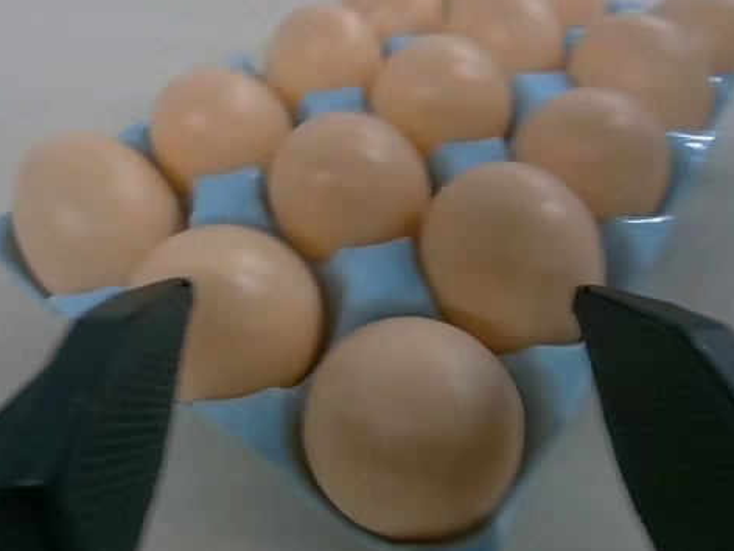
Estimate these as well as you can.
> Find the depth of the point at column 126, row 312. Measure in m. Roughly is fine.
0.08
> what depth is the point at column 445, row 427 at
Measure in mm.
103
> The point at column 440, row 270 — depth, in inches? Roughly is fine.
5
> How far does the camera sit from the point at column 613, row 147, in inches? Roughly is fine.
6
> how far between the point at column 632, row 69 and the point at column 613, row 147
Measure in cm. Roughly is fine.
5
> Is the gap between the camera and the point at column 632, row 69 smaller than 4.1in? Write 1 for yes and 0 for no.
0
